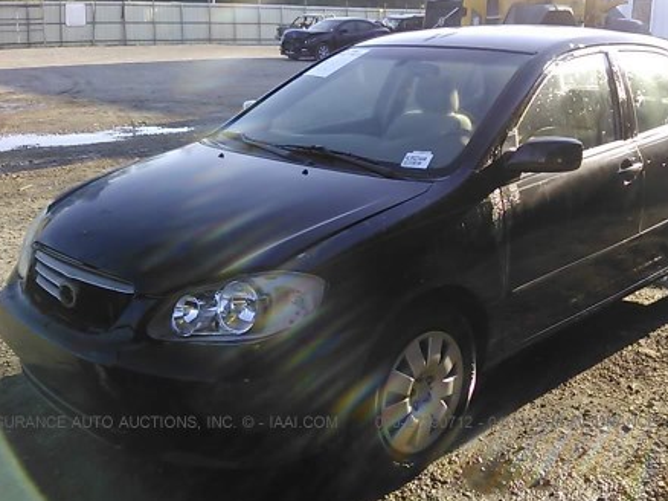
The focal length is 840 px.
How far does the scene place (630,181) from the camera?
13.9ft

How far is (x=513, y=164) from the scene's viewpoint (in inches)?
139

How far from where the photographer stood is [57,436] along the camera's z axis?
3.59m

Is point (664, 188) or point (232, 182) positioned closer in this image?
point (232, 182)

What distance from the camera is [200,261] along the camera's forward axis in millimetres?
2940

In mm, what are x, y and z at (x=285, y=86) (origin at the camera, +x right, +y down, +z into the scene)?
(-272, -932, 4757)

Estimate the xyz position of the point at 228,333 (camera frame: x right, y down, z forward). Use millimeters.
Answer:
(-354, 278, 2817)

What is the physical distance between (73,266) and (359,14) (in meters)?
48.7

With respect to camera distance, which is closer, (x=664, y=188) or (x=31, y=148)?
(x=664, y=188)

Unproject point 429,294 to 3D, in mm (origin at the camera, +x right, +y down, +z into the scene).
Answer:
(367, 167, 3202)

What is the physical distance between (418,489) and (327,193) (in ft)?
3.99

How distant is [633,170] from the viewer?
4.26m

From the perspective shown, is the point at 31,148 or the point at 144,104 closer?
the point at 31,148

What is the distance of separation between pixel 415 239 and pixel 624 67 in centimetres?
203

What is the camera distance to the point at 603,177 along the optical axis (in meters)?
4.08

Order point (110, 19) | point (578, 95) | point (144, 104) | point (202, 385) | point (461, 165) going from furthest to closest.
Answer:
point (110, 19) → point (144, 104) → point (578, 95) → point (461, 165) → point (202, 385)

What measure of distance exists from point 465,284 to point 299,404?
2.93 ft

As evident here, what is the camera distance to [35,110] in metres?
14.3

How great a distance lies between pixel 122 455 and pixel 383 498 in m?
1.08

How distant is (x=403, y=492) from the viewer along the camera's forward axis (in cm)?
324

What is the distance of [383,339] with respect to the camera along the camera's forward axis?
119 inches

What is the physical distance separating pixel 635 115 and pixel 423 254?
193cm

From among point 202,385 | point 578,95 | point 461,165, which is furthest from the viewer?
point 578,95
